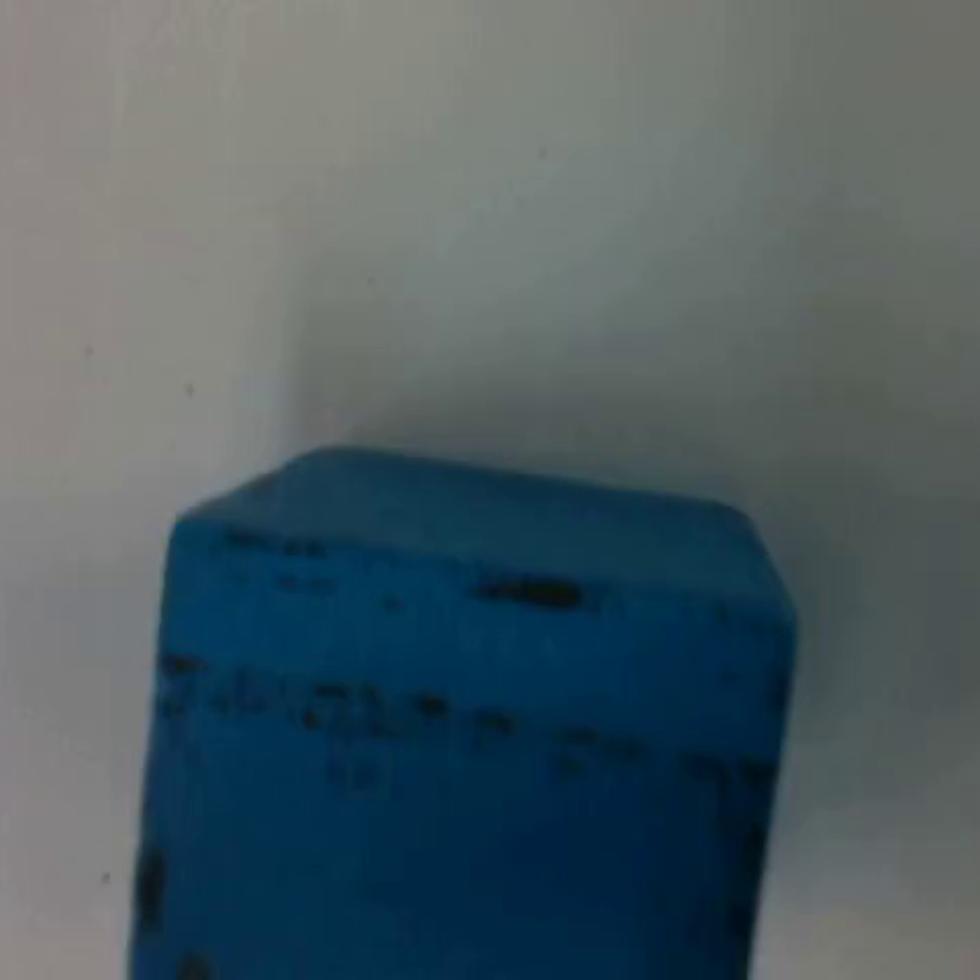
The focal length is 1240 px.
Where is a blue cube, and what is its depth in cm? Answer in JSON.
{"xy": [466, 725], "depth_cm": 10.1}
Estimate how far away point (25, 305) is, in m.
0.15
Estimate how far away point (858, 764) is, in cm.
15.3
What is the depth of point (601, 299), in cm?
14.7
